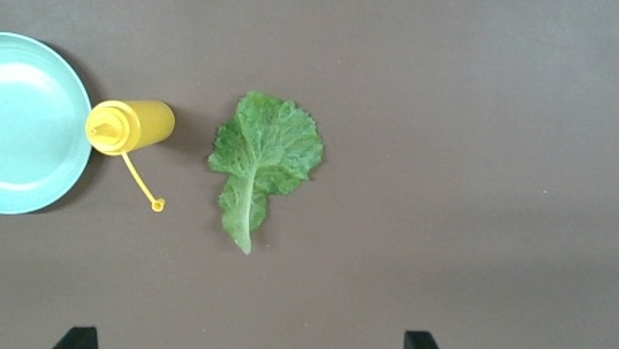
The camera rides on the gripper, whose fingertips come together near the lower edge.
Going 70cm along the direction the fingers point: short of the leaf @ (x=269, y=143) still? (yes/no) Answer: No.
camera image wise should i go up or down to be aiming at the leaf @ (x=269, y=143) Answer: Up.
